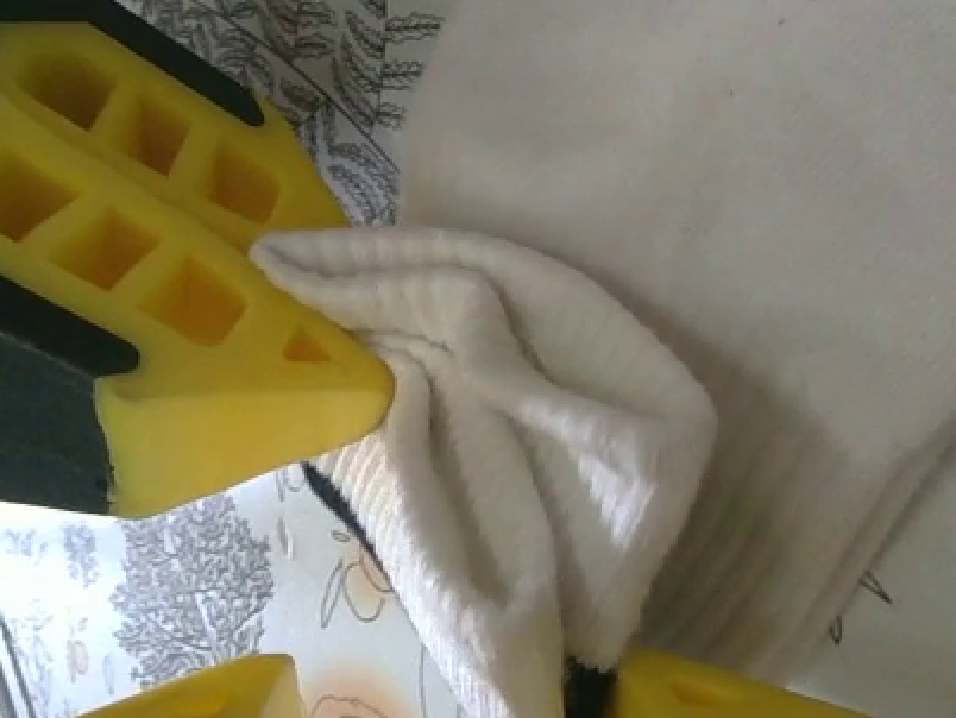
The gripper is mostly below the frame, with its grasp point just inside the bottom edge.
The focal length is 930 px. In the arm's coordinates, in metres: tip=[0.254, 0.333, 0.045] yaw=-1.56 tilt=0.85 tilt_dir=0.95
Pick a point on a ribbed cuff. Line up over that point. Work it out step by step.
Ribbed cuff: at (502, 414)
Spot straight below the gripper: (475, 684)
Gap right in the image ≈ -0.004 m
Gap up in the image ≈ 0.027 m
Image right, in the arm's axes = (cos(yaw), sin(yaw)) = (cos(-1.56), sin(-1.56)) = (0.011, -1.000)
Image up, in the arm's axes = (-sin(yaw), cos(yaw)) = (1.000, 0.011)
Move = gap right * image right + gap up * image up = -0.004 * (0.011, -1.000) + 0.027 * (1.000, 0.011) = (0.027, 0.004) m
Target = tip + move = (0.254, 0.333) + (0.027, 0.004) = (0.281, 0.337) m
Length of the move = sqrt(0.027^2 + 0.004^2) = 0.027 m
Already lined up (within 0.02 m)? 0.027 >= 0.02, so no
